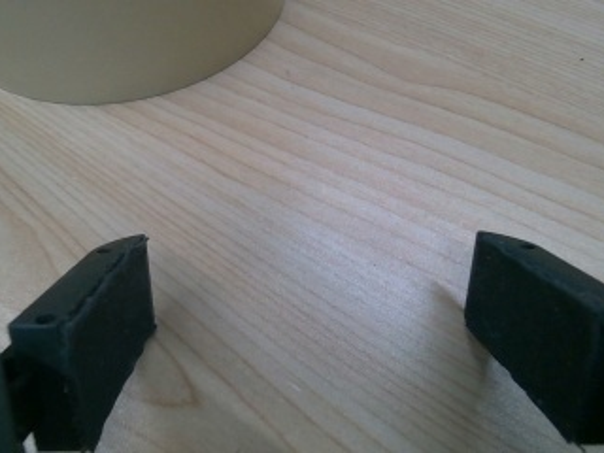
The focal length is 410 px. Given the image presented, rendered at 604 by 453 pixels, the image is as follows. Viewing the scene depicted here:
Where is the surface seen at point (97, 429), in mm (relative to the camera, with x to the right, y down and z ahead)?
(-32, 32, 62)

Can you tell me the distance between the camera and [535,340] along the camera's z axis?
0.235ft

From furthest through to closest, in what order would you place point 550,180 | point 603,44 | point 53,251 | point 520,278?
1. point 603,44
2. point 550,180
3. point 53,251
4. point 520,278

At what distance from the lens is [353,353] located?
9.9cm

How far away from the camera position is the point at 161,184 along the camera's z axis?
119 mm

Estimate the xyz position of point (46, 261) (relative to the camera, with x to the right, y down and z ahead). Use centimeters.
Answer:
(-6.8, 0.9, 10.5)

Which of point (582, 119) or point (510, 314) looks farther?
point (582, 119)

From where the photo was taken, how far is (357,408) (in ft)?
0.30

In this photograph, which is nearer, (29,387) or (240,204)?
(29,387)

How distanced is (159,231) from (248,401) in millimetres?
51

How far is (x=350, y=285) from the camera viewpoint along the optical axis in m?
0.11

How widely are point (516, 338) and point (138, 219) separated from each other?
9.5 centimetres

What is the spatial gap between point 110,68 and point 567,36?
166mm

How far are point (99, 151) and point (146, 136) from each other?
1.5 cm

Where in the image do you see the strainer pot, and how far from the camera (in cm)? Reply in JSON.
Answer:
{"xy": [102, 44], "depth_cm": 11.6}

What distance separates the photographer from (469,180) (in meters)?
0.13

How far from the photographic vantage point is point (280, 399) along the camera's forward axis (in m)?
0.09

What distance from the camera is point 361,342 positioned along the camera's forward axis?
0.10 metres
